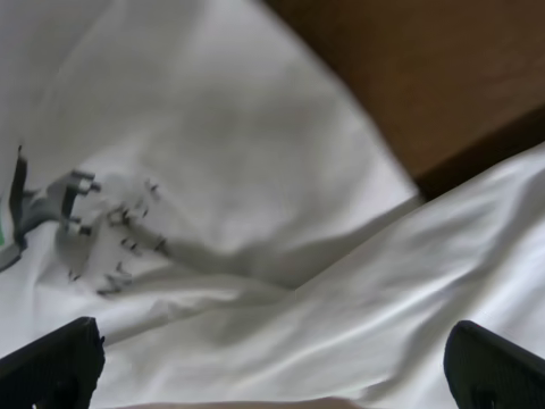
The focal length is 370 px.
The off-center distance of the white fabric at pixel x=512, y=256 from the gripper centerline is 9.9 centimeters right.
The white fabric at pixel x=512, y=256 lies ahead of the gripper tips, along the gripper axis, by 5.8 centimeters.
